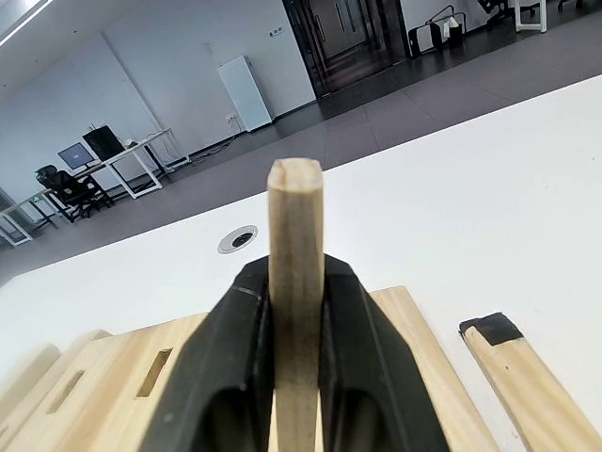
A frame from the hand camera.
depth at the spot at pixel (275, 205) (millimetres):
63
depth at the spot at pixel (434, 205) (millimetres):
262
depth at the spot at pixel (261, 311) (millimetres):
66
depth at the spot at pixel (483, 365) (millimetres):
134
depth at the spot at pixel (380, 327) (millimetres):
62
depth at the spot at pixel (456, 165) (millimetres):
298
camera range to the spot at pixel (311, 214) (millimetres):
63
Distance (the spot at pixel (434, 205), the spot at pixel (380, 327)) (millimetres):
232
